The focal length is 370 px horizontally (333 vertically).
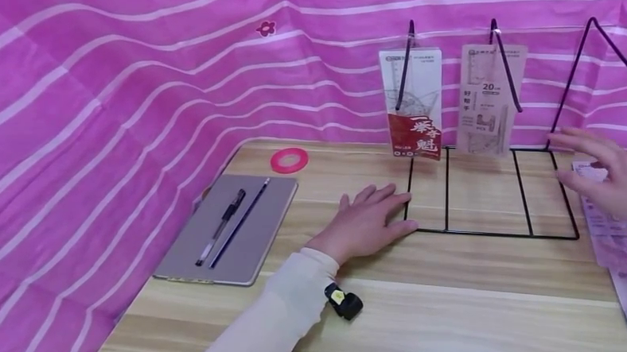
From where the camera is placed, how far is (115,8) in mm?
442

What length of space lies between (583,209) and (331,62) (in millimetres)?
469

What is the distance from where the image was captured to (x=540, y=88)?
528 mm

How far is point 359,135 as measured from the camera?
2.313 feet

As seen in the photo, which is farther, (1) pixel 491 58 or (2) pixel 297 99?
(2) pixel 297 99

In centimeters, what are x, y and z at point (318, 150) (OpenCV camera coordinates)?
(1.0, -5.5, 72.8)

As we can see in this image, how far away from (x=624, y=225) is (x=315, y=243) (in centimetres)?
44.3

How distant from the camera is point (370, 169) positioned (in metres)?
0.663

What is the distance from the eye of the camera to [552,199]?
532 mm

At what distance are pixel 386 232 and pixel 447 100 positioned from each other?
26.3 cm

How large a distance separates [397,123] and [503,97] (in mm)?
162

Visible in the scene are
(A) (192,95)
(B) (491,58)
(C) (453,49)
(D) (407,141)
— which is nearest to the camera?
(B) (491,58)

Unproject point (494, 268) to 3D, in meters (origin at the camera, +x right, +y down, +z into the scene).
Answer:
(0.240, 0.140, 0.473)

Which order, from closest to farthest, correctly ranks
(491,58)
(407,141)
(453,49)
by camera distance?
(491,58) < (453,49) < (407,141)

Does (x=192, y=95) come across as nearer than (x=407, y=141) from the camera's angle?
No

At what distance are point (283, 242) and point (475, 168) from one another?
347mm

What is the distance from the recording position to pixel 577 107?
1.635 ft

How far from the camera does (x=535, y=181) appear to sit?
56.4 cm

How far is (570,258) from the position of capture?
46.2cm

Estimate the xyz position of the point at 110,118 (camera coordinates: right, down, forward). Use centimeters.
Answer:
(-24.6, -8.2, 51.5)

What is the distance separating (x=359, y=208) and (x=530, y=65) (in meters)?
0.351

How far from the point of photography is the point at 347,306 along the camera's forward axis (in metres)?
0.468
